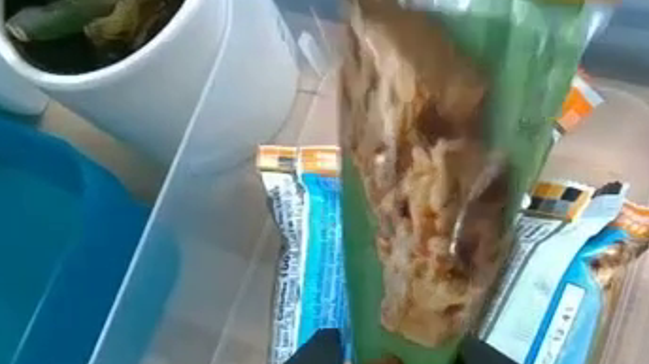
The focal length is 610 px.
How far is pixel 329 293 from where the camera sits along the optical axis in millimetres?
169

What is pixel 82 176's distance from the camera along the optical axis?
0.526ft

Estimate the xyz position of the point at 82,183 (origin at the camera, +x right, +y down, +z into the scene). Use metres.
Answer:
(-0.062, 0.001, 0.159)

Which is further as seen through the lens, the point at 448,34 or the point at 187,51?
the point at 187,51

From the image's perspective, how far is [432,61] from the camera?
0.074 m

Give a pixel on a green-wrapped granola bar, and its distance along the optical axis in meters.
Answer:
[444,229], 0.077 meters

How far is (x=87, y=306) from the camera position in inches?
6.34

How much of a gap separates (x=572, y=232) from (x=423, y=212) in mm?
101

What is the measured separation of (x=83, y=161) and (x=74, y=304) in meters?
0.037

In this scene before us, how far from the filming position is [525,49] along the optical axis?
0.073 metres

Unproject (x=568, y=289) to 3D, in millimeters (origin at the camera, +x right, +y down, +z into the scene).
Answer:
(63, 28, 155)

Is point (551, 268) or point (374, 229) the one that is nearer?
point (374, 229)

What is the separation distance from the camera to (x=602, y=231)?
0.531ft

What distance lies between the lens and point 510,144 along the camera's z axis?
0.248 ft

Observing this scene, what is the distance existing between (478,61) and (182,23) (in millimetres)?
108

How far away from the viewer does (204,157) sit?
198 mm

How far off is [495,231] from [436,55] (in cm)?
2.3

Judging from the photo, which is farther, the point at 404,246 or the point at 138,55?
the point at 138,55
